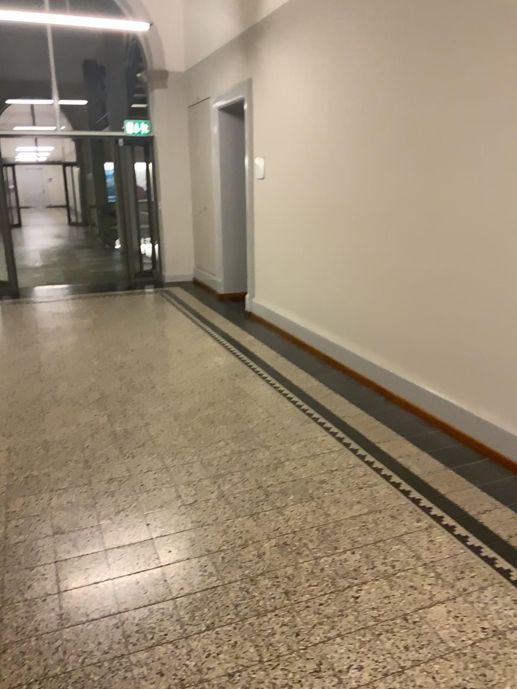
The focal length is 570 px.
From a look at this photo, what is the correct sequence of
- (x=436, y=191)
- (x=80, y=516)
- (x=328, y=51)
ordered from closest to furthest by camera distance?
(x=80, y=516)
(x=436, y=191)
(x=328, y=51)

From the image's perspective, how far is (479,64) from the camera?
3029 mm

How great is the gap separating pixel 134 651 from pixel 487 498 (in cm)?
175

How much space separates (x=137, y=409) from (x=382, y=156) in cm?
243

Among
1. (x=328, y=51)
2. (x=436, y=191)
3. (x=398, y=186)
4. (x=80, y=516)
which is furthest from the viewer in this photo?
(x=328, y=51)

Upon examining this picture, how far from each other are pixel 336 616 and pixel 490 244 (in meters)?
2.06

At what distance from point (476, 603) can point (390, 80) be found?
3183 millimetres

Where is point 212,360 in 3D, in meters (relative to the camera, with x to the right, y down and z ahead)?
(-0.38, 0.20, 4.84)

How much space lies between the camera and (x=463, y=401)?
3441mm

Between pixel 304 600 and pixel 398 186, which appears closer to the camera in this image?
pixel 304 600

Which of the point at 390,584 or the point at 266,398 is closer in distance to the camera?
the point at 390,584

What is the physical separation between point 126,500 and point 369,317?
2.37m

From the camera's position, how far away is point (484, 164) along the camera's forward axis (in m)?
3.06

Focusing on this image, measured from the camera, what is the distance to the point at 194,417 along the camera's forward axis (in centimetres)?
373

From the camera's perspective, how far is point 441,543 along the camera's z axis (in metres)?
2.41

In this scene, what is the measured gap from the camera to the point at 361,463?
310 cm

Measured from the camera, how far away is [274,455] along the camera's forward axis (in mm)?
3217

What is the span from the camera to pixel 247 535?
8.16ft

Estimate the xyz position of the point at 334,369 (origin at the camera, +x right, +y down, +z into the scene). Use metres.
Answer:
(0.62, 0.26, 4.63)

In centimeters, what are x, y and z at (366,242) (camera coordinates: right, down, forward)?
(82, -71, 428)

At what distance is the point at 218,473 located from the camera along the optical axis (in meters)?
3.02

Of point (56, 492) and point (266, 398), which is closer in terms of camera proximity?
point (56, 492)

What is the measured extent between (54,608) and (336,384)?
2.62 meters
